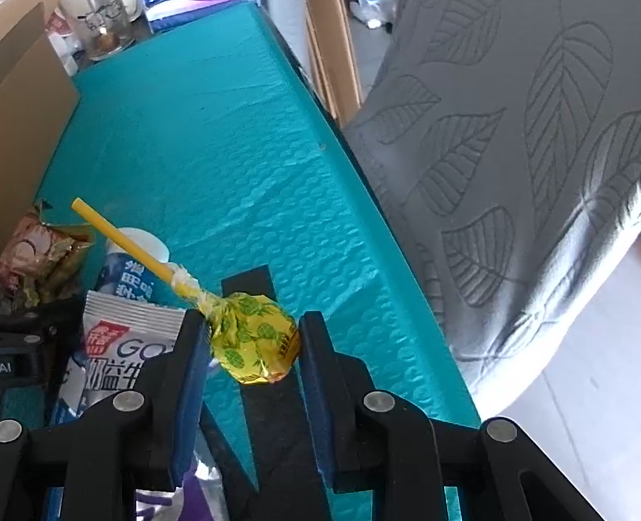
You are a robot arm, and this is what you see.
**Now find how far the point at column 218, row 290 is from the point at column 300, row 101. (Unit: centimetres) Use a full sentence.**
A straight line from the point at column 300, row 101 to the point at column 218, row 290 would be 14.9 cm long.

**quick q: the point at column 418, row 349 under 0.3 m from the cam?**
Yes.

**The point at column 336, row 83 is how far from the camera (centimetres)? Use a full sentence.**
The distance between the lens and the point at column 336, row 83 is 108.8 cm.

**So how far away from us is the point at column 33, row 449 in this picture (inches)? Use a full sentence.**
From where the picture was taken, the point at column 33, row 449 is about 2.3 in away.

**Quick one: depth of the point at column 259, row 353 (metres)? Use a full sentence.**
Looking through the camera, the point at column 259, row 353 is about 0.106 m away.

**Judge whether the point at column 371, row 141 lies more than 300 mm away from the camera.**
Yes.

